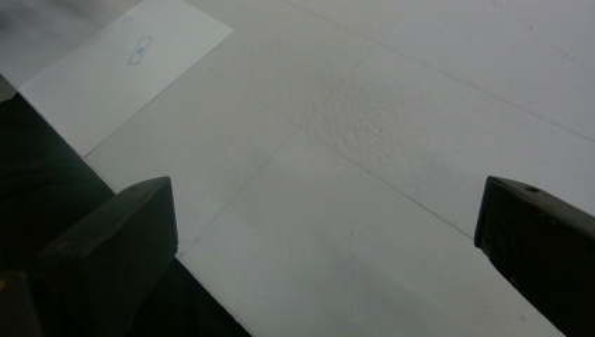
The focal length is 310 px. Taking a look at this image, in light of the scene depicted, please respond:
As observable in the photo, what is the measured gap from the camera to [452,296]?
148 mm

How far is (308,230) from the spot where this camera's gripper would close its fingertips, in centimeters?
6.4

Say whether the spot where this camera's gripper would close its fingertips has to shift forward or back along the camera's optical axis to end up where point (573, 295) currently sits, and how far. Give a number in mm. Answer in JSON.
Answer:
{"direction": "back", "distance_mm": 49}

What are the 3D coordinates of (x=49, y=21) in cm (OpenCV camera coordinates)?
(-23.1, -13.7, 28.4)

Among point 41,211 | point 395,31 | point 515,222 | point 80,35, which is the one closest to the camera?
point 515,222

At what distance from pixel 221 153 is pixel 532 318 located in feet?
0.613

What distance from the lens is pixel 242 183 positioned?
0.187 m

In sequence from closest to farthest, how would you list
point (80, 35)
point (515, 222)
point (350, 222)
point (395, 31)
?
point (515, 222)
point (350, 222)
point (395, 31)
point (80, 35)

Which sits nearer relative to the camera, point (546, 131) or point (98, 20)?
point (546, 131)

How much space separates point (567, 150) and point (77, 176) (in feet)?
1.000

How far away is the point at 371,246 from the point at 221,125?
124 millimetres

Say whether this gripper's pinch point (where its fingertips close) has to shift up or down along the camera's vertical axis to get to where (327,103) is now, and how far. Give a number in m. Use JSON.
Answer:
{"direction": "up", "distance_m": 0.051}

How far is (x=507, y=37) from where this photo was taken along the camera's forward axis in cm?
21.7

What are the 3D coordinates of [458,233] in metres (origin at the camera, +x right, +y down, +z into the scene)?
(0.086, 0.035, 0.161)

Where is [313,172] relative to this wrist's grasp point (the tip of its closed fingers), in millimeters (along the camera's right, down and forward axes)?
(1, -4, 73)

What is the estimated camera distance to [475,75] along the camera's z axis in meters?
0.205

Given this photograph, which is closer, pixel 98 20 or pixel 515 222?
pixel 515 222

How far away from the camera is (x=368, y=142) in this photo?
0.625 ft

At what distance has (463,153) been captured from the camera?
18.1 cm

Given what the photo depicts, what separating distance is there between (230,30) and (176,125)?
0.097 m

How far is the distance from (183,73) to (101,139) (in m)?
0.075

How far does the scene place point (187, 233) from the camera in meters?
0.177

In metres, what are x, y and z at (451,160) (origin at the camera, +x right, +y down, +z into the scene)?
(0.091, -0.004, 0.180)

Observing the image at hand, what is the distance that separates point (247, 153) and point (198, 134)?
3.9 cm

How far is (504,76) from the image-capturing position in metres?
0.202

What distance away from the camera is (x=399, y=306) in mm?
149

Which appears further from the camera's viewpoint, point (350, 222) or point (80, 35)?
point (80, 35)
